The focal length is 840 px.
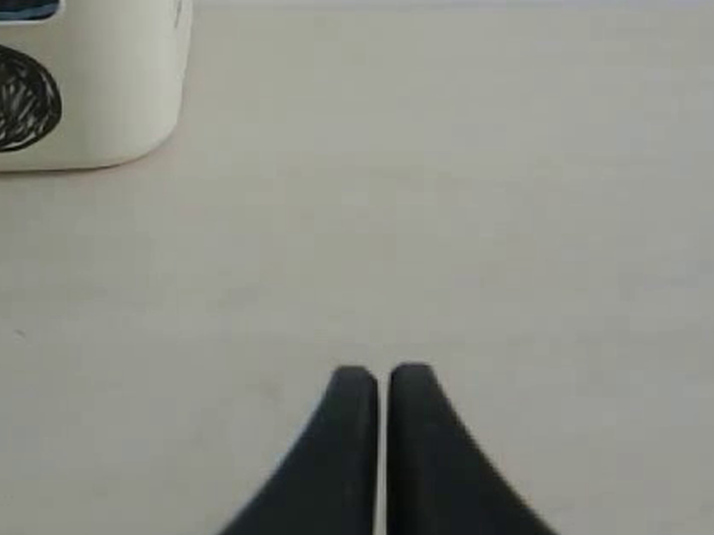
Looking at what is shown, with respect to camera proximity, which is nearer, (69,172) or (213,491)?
(213,491)

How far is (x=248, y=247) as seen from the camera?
420 millimetres

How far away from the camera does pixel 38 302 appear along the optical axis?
1.280 ft

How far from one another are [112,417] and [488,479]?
0.277 meters

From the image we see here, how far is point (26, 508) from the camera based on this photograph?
0.310 metres

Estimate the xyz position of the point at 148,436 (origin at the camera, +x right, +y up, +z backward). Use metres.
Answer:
(-0.079, -0.063, -0.333)

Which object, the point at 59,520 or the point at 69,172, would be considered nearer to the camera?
the point at 59,520

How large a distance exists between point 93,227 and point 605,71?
0.351 meters

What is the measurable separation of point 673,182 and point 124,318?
0.298 metres

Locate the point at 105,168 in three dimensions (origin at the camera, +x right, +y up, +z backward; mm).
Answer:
(-140, 55, -475)

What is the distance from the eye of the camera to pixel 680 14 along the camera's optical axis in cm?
64.4

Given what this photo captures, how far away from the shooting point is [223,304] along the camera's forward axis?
389 millimetres

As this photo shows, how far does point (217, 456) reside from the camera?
325mm

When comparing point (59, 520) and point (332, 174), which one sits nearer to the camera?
point (59, 520)

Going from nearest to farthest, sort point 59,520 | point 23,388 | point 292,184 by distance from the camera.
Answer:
point 59,520 → point 23,388 → point 292,184

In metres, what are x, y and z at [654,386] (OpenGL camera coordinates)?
(0.122, -0.049, -0.349)

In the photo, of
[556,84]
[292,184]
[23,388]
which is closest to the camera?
[23,388]

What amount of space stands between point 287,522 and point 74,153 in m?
0.417

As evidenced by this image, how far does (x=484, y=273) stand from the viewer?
40.4cm

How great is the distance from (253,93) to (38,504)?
1.007 ft

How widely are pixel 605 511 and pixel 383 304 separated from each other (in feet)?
0.432

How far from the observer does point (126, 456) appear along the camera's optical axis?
0.325 meters

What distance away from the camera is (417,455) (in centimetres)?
9.2
